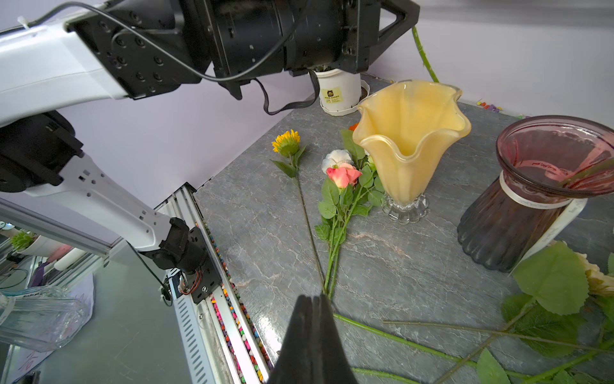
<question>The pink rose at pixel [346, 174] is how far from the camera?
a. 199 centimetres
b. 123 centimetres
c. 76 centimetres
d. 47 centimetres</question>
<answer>d. 47 centimetres</answer>
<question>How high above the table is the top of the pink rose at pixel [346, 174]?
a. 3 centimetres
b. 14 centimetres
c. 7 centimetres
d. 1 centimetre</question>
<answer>c. 7 centimetres</answer>
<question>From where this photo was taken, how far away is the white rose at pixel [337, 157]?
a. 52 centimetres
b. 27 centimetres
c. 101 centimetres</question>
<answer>a. 52 centimetres</answer>
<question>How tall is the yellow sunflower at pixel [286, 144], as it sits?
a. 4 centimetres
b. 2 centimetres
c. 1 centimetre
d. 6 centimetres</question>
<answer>d. 6 centimetres</answer>
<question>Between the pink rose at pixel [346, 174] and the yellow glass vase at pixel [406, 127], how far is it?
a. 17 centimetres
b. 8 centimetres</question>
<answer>a. 17 centimetres</answer>
